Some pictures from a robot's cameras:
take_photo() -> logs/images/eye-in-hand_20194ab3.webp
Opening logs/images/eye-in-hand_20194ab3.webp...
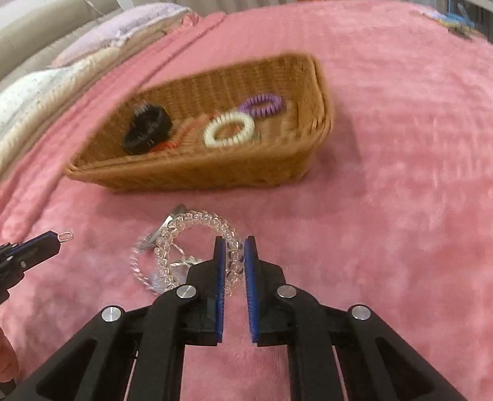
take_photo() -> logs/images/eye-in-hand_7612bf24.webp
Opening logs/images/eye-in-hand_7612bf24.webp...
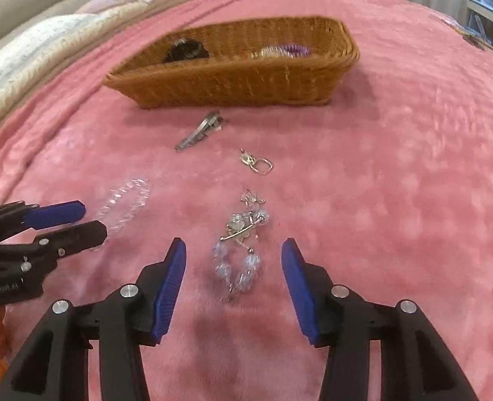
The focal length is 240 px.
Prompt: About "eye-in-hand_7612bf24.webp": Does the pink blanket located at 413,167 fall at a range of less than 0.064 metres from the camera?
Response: Nope.

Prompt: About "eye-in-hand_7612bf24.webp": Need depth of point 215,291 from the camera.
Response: Roughly 0.131 metres.

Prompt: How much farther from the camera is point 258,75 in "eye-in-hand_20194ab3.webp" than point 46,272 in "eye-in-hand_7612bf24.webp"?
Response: 0.174 metres.

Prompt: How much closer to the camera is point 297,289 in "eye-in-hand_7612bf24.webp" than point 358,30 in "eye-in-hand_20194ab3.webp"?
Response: 0.348 metres.

